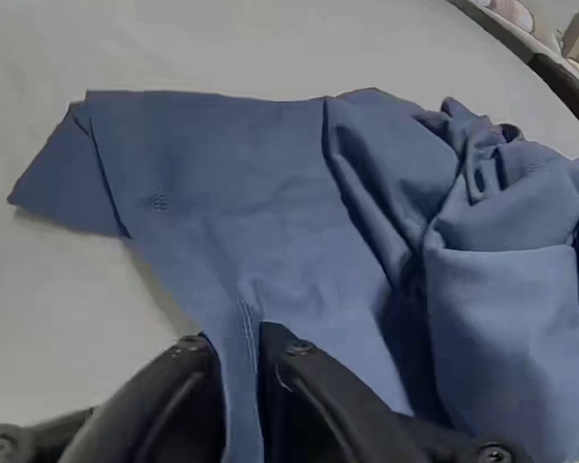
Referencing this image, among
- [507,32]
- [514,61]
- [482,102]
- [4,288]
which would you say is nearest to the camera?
[4,288]

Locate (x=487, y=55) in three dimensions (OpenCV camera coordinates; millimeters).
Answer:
(460, -375, 573)

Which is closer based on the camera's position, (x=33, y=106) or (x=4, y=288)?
(x=4, y=288)

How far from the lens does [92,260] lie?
12.4cm

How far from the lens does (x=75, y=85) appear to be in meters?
0.178

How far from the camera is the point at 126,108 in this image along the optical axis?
0.174 meters

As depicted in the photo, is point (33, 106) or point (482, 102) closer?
point (33, 106)

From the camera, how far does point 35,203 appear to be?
12.7cm

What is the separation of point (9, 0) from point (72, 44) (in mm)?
212

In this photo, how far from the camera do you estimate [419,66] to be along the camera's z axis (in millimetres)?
361

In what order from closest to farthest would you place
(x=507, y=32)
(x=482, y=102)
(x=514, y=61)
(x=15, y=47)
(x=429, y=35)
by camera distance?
(x=15, y=47)
(x=482, y=102)
(x=429, y=35)
(x=514, y=61)
(x=507, y=32)

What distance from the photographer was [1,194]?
0.123 metres

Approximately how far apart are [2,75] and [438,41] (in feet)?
2.076

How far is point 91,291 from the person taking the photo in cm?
11.8

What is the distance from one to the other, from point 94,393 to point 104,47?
25.8 centimetres

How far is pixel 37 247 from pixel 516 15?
11.220 ft

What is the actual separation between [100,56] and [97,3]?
0.142 meters

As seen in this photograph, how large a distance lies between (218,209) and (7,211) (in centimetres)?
11.2

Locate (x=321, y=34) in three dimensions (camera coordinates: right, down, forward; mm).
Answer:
(42, -225, 326)

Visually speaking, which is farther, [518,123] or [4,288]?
[518,123]

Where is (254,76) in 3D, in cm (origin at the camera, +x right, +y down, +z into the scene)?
(-2.6, -12.2, 23.5)

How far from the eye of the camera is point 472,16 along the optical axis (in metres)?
1.800

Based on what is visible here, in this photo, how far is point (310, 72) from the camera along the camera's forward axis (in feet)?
0.866
